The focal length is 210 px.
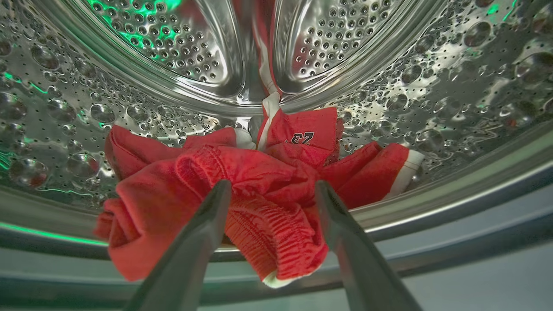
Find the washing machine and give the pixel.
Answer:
(389,52)

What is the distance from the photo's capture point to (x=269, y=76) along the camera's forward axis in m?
0.295

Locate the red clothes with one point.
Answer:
[259,172]
